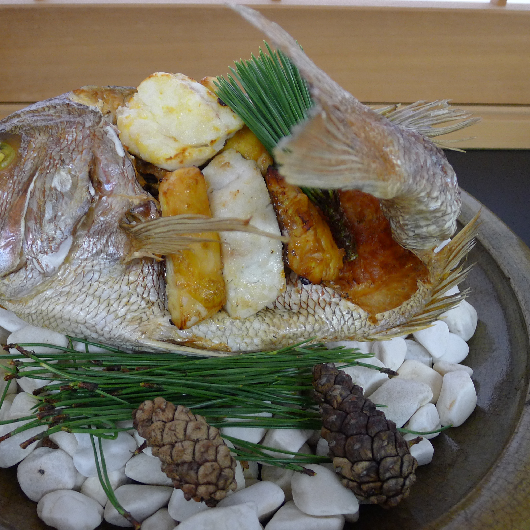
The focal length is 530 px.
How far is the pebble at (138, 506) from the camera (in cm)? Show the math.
Endpoints: (106, 504), (167, 504)
Physical span ≈ 2.5 cm
Apparent span = 167 − 106 = 61 px
Depth = focal length × physical span / apparent span = 530 × 2.5 / 61 = 21.7 cm
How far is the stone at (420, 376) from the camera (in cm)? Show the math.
Endpoints: (401, 364), (439, 392)
Physical span ≈ 2.3 cm
Apparent span = √((439 − 401)² + (392 − 364)²) = 47 px
Depth = focal length × physical span / apparent span = 530 × 2.3 / 47 = 25.9 cm
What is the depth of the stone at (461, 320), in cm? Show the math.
Endpoints: (447, 311), (469, 339)
Physical span ≈ 2.0 cm
Apparent span = √((469 − 447)² + (339 − 311)²) = 36 px
Depth = focal length × physical span / apparent span = 530 × 2.0 / 36 = 29.4 cm
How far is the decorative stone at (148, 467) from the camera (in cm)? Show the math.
Endpoints: (124, 468), (172, 483)
Physical span ≈ 2.1 cm
Apparent span = √((172 − 124)² + (483 − 468)²) = 50 px
Depth = focal length × physical span / apparent span = 530 × 2.1 / 50 = 22.3 cm
